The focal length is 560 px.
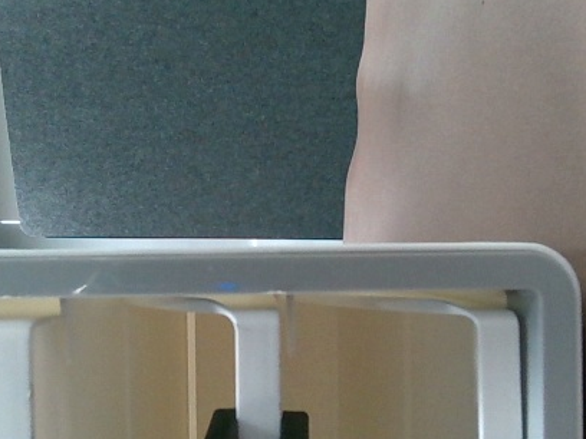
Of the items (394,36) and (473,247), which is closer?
(473,247)

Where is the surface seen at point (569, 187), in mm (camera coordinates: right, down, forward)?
(84, -10, 170)

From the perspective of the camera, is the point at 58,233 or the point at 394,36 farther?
the point at 58,233

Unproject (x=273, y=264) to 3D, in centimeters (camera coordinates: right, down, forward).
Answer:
(-0.5, 1.2, 14.5)

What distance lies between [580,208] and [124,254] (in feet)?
0.427

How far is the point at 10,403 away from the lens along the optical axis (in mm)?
139

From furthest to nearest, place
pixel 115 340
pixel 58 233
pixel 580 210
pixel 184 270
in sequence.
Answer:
1. pixel 58 233
2. pixel 115 340
3. pixel 580 210
4. pixel 184 270

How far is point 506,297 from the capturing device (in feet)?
0.512

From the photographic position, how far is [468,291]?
0.508 ft

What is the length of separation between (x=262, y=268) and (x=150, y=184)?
8.648 feet

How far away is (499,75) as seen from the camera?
8.81 inches

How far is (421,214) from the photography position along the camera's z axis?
12.69 inches

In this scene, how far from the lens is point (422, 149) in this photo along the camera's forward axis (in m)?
0.323

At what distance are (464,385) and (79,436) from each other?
123 millimetres

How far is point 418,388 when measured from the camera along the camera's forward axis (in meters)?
0.248

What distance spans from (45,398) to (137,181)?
2.628 m

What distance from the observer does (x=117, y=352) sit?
0.234 m

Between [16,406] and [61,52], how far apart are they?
2.636 metres

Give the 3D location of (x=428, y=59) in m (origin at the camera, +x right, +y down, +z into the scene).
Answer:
(0.076, -0.089, 0.316)

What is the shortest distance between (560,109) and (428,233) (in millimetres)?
136

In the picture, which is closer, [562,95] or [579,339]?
[579,339]

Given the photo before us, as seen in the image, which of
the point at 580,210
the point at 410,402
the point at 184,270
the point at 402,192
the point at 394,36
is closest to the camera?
the point at 184,270

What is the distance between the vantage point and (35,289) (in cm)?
14.0
